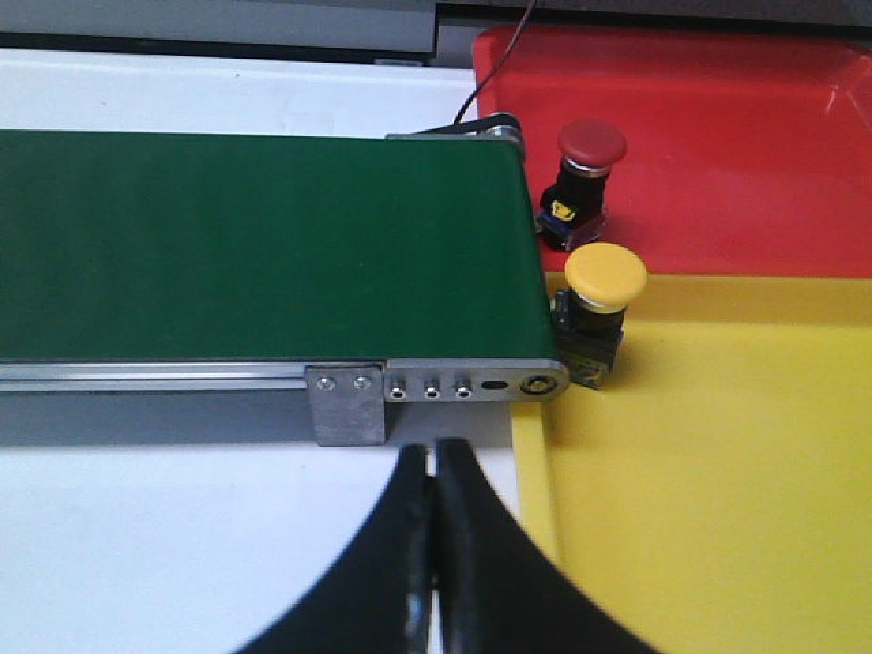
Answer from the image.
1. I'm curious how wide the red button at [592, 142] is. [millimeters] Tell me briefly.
The red button at [592, 142] has a width of 37 mm.
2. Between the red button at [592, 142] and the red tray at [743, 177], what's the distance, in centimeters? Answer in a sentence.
In the real scene, the red button at [592, 142] and the red tray at [743, 177] are separated by 17.5 cm, point to point.
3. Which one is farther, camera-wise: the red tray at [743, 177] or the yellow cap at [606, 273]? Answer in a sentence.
Of the red tray at [743, 177] and the yellow cap at [606, 273], the camera is farther from the red tray.
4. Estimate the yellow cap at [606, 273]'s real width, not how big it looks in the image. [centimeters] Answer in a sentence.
The real width of the yellow cap at [606, 273] is roughly 3.5 cm.
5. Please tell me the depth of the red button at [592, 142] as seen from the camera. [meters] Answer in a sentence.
Along the camera's viewing axis, the red button at [592, 142] is 0.371 m out.
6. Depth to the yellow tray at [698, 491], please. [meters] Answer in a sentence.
The yellow tray at [698, 491] appears at a camera distance of 0.328 m.
